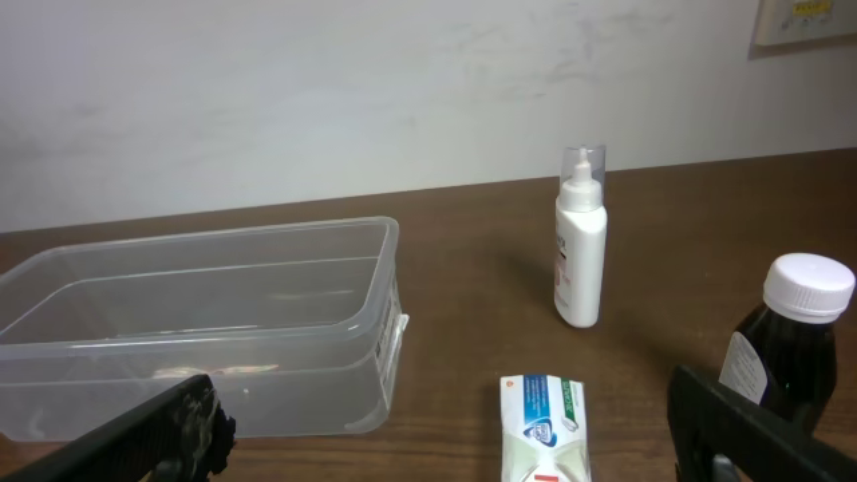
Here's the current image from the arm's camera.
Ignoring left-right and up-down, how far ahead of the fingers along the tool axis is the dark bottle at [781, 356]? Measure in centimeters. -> 10
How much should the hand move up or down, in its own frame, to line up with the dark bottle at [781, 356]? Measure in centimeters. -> down by 7
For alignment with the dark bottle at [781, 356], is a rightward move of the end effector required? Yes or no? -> Yes.
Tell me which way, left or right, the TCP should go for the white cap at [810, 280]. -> right
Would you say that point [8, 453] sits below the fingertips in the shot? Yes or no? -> Yes.
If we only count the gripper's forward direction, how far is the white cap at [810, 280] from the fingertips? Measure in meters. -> 0.10
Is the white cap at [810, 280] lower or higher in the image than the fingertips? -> Higher.
